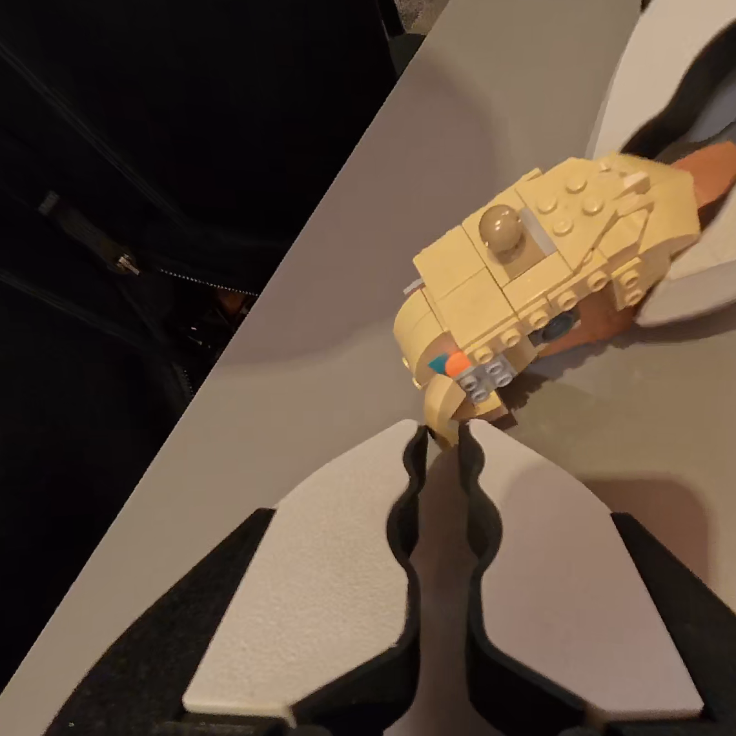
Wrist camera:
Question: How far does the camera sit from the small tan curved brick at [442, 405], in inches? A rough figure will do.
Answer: ~5 inches

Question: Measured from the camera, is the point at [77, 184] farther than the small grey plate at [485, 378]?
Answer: yes

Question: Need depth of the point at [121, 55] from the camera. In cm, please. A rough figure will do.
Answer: ~21 centimetres

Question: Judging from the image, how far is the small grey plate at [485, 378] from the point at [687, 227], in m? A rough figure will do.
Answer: ~0.06 metres

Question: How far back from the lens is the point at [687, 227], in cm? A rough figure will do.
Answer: ~13 centimetres

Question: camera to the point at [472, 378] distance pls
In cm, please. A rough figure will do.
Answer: ~14 centimetres

